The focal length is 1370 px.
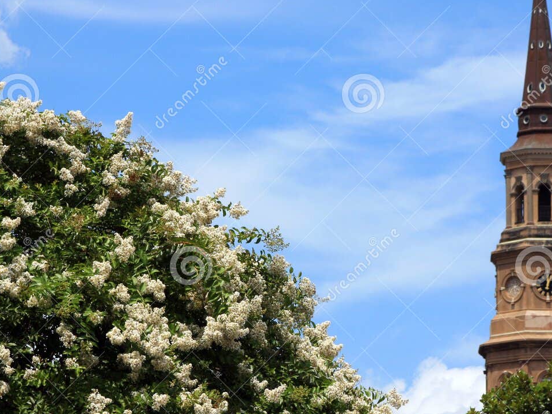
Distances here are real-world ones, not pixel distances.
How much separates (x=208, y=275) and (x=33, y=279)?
2.78 meters

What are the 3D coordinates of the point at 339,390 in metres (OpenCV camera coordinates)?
(0.95, 2.76, 20.64)

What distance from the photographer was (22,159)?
2009 centimetres

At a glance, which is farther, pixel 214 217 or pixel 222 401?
pixel 214 217

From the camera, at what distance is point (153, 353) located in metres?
17.6

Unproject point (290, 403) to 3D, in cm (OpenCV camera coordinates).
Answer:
(22, 288, 2017)

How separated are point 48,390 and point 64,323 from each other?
88 cm

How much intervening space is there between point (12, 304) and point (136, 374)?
184 centimetres

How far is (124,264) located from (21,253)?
140 centimetres

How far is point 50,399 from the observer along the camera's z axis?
56.8 ft

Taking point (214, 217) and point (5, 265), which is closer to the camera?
point (5, 265)

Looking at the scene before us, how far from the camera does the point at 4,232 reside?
18446 mm

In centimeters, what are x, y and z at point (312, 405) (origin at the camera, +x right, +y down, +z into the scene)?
(55, 295, 2037)

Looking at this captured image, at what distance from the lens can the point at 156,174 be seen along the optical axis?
20764 mm

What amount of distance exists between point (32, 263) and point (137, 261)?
1.57m

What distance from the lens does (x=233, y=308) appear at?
1894cm

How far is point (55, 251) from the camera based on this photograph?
18776 mm

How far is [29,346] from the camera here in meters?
17.7

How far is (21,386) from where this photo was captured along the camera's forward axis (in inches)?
677

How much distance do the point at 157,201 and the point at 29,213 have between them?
2526 millimetres
